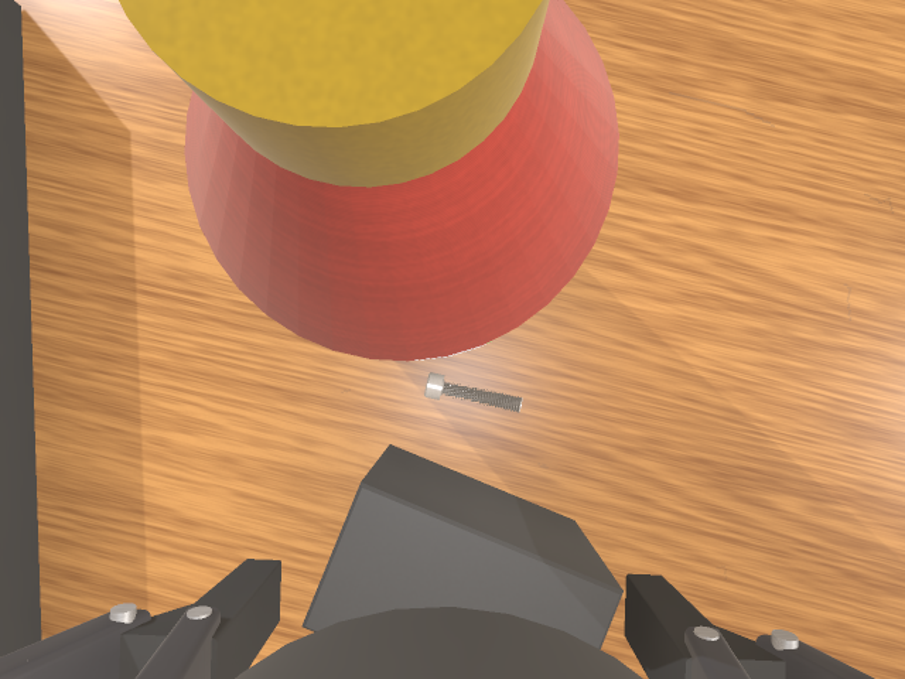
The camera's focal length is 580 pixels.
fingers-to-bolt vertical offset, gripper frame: up by 0.050 m
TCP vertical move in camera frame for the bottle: up
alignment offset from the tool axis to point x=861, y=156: right by 0.126 m, up by 0.123 m
